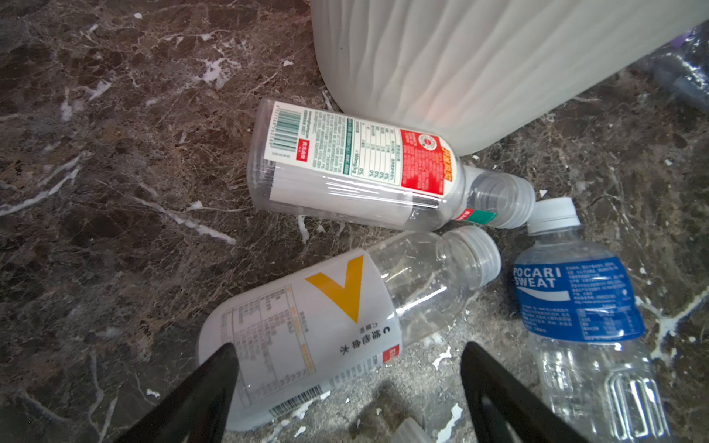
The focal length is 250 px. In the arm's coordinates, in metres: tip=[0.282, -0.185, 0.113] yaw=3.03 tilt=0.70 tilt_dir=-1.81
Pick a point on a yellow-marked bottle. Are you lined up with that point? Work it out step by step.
Yellow-marked bottle: at (314, 328)
Spot straight below the gripper: (338, 336)
Error right in the image ≈ -0.012 m
Error up in the image ≈ 0.004 m
Image right, in the arm's axes = (cos(yaw), sin(yaw)) = (cos(3.03), sin(3.03)) = (-0.994, 0.111)
Image up, in the arm's axes = (-sin(yaw), cos(yaw)) = (-0.111, -0.994)
Move = error right × image right + error up × image up = -0.012 × (-0.994, 0.111) + 0.004 × (-0.111, -0.994) = (0.011, -0.005) m
Goal = tip + move = (0.282, -0.185) + (0.011, -0.005) = (0.293, -0.190) m
Distance to move = √(0.011² + (-0.005)²) = 0.012 m
Lined up (within 0.02 m)? 0.012 < 0.02, so yes
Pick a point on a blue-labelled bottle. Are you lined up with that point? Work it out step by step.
Blue-labelled bottle: at (582, 319)
Spot straight below the gripper: (338, 336)
Error right in the image ≈ 0.153 m
Error up in the image ≈ 0.003 m
Image right, in the arm's axes = (cos(yaw), sin(yaw)) = (cos(3.03), sin(3.03)) = (-0.994, 0.111)
Image up, in the arm's axes = (-sin(yaw), cos(yaw)) = (-0.111, -0.994)
Move = error right × image right + error up × image up = 0.153 × (-0.994, 0.111) + 0.003 × (-0.111, -0.994) = (-0.152, 0.014) m
Goal = tip + move = (0.282, -0.185) + (-0.152, 0.014) = (0.130, -0.171) m
Distance to move = √((-0.152)² + 0.014²) = 0.153 m
Lined up (within 0.02 m)? 0.153 ≥ 0.02, so no
